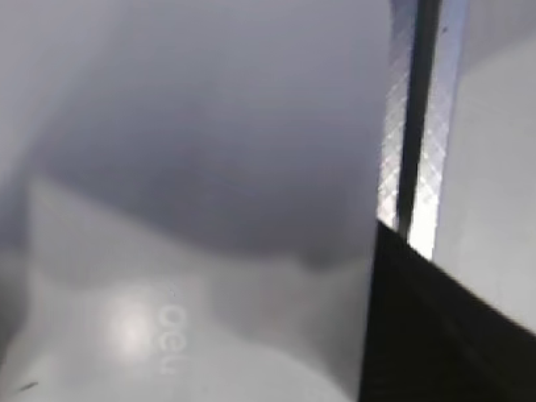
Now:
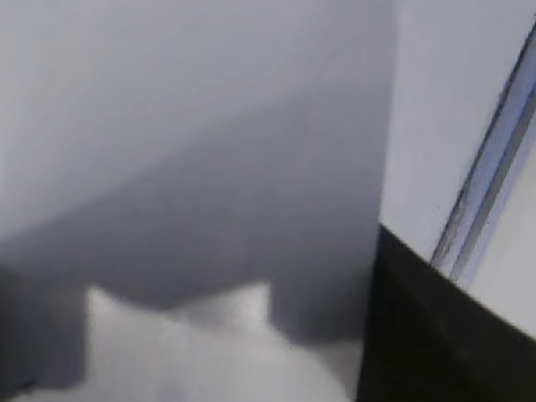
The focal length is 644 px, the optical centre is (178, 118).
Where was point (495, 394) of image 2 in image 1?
on the gripper
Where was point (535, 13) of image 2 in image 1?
out of view
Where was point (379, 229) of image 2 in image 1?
on the gripper
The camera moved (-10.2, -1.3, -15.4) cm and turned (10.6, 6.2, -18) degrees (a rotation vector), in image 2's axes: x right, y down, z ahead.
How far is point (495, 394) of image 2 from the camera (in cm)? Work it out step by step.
Same point in image 1: it moves with the camera, so can't triangulate
Depth by eye ≈ 6.5 cm
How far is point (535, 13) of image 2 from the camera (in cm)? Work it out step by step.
Same point in image 1: out of view, so can't triangulate
Depth by eye ≈ 28.0 cm
